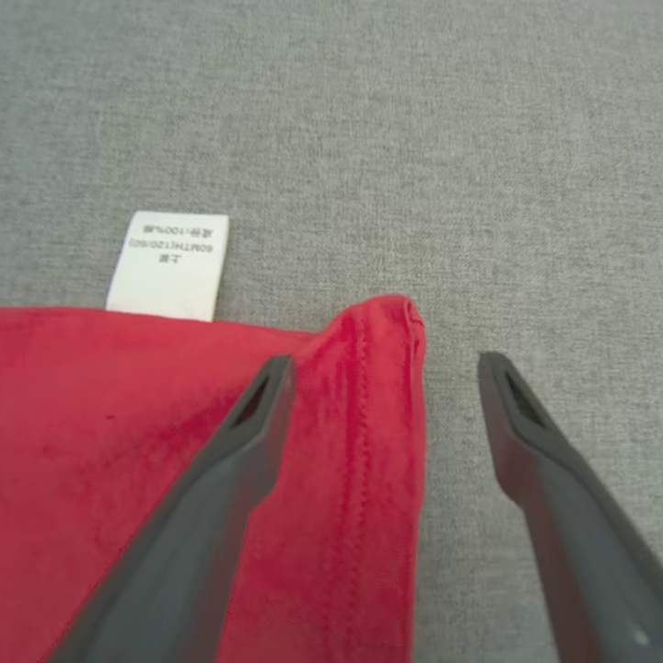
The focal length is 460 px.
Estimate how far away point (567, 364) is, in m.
0.135
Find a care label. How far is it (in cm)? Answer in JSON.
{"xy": [168, 264], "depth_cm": 12.1}
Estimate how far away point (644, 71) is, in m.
0.174
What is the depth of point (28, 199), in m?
0.122
